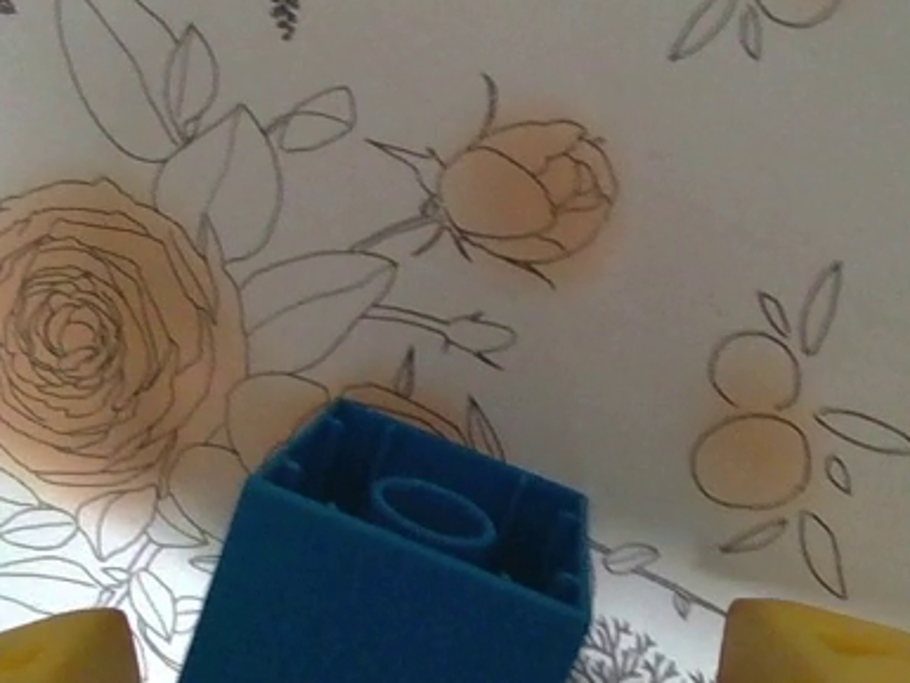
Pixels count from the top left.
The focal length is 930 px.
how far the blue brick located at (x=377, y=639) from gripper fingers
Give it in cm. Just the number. 1.7
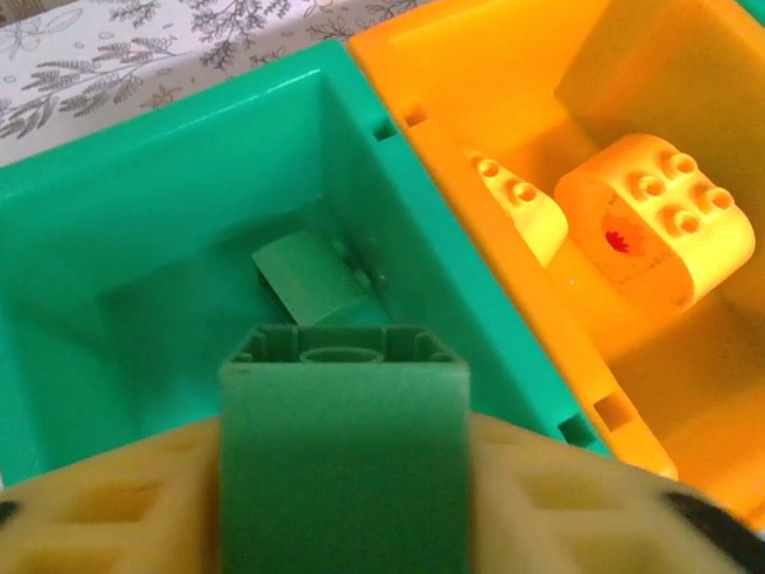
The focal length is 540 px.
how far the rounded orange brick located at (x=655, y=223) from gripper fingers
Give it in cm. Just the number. 14.4
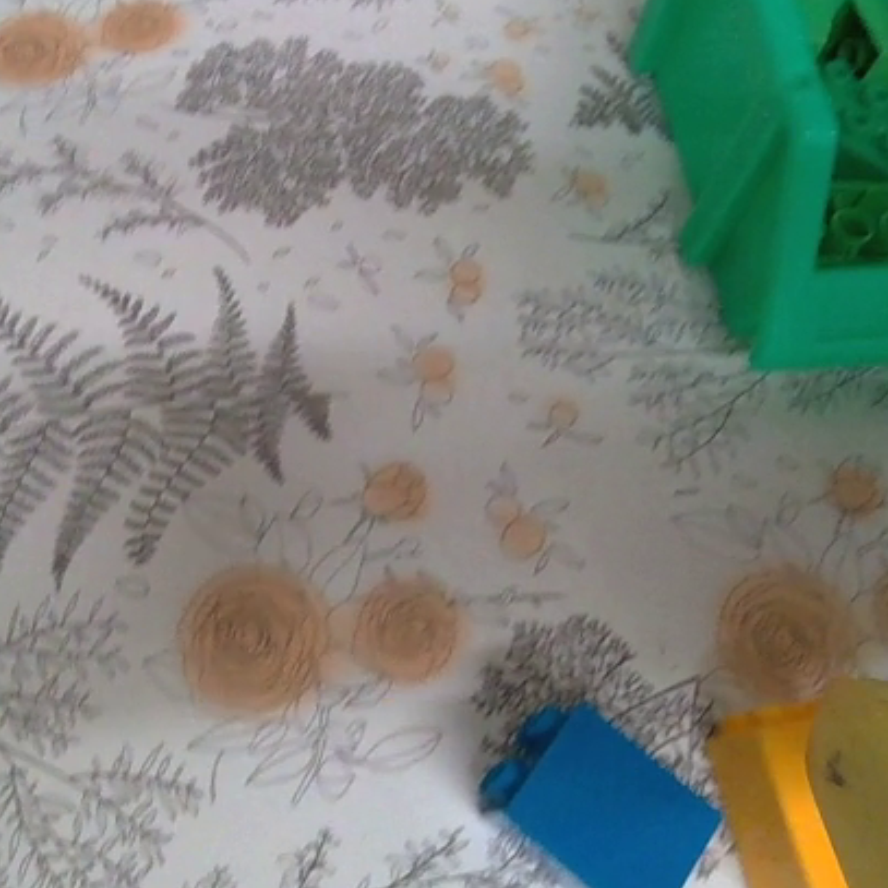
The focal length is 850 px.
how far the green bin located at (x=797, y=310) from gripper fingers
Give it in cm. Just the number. 19.2
